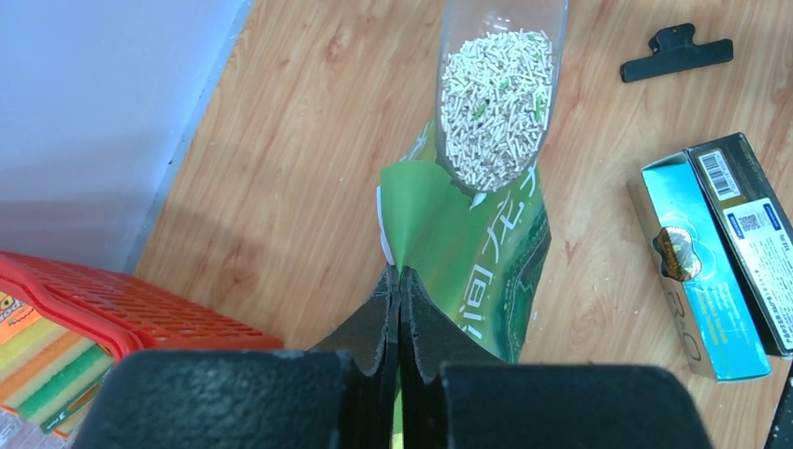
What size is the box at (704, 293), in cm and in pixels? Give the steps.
True span ≈ 18.9 cm
Endpoints: (657, 162), (735, 380)
Apparent span = sqrt((735 - 657)^2 + (380 - 162)^2) = 232 px
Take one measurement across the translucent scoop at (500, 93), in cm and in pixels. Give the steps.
True span ≈ 5.8 cm
Endpoints: (437, 87), (554, 99)
Apparent span = sqrt((554 - 437)^2 + (99 - 87)^2) = 118 px
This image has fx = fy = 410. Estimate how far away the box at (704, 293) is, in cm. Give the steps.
Distance = focal length * true span / apparent span = 410 * 18.9 / 232 = 33.4 cm
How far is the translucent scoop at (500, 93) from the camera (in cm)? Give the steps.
Distance = focal length * true span / apparent span = 410 * 5.8 / 118 = 20.2 cm
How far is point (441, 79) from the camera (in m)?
0.208
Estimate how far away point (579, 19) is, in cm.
44.7
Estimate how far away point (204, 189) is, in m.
0.532
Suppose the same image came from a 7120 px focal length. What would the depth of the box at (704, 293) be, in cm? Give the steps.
Distance = focal length * true span / apparent span = 7120 * 18.9 / 232 = 580.0 cm
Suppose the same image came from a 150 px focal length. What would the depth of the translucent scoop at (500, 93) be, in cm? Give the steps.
Distance = focal length * true span / apparent span = 150 * 5.8 / 118 = 7.4 cm
